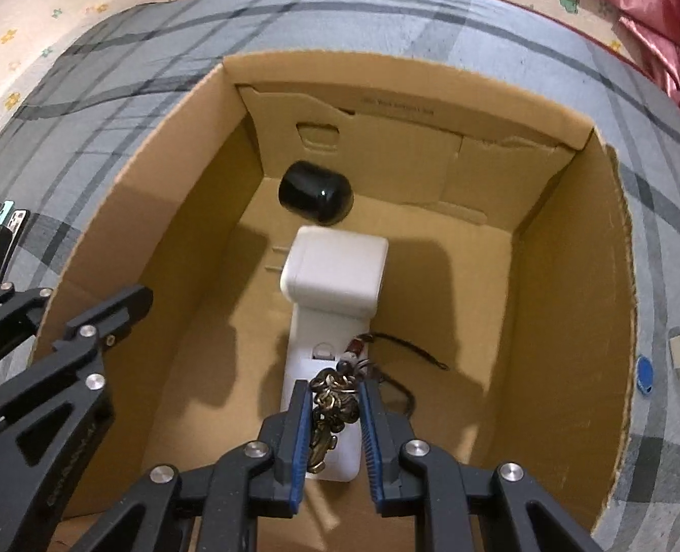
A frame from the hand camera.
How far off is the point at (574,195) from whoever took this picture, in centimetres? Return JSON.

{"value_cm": 12.6}

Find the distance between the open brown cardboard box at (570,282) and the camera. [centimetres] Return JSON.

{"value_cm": 11.9}

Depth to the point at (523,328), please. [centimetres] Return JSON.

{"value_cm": 16.5}

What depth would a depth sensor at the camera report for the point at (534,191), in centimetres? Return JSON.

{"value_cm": 16.5}

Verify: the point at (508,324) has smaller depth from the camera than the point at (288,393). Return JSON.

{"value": false}

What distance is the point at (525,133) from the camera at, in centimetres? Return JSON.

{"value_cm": 13.2}

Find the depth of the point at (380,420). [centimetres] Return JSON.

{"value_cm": 8.9}

